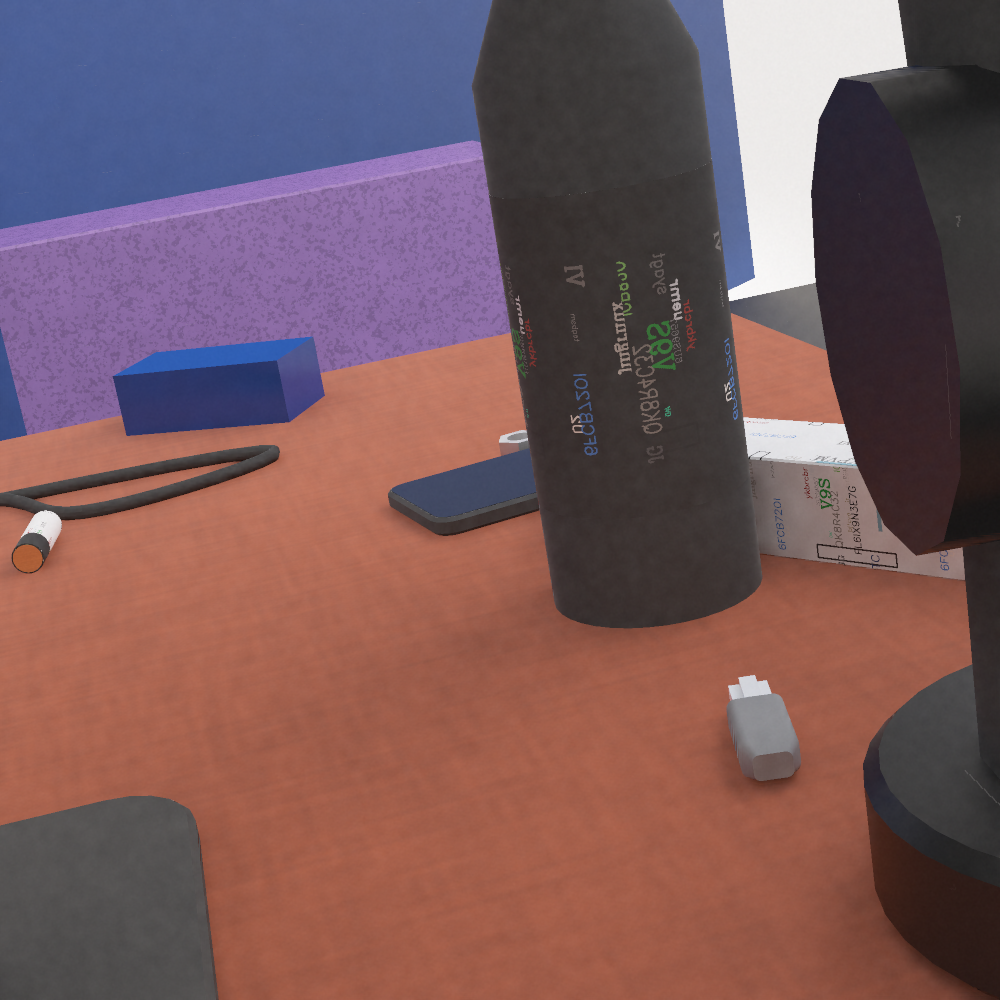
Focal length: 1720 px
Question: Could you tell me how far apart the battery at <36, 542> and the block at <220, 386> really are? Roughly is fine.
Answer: Approximately 9 inches.

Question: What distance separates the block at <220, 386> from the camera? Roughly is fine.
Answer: It's roughly 38 inches from the lens.

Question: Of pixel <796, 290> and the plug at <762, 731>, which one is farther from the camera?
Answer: It would be pixel <796, 290>.

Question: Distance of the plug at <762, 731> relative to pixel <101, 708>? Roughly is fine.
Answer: My estimate is 10 inches.

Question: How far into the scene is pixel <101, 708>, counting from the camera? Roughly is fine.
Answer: Looks like 24 inches.

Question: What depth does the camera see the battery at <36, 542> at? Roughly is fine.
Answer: About 30 inches from the camera.

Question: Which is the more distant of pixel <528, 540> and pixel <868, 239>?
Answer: The more distant is pixel <528, 540>.

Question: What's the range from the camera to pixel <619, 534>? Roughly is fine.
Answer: 23 inches or so.

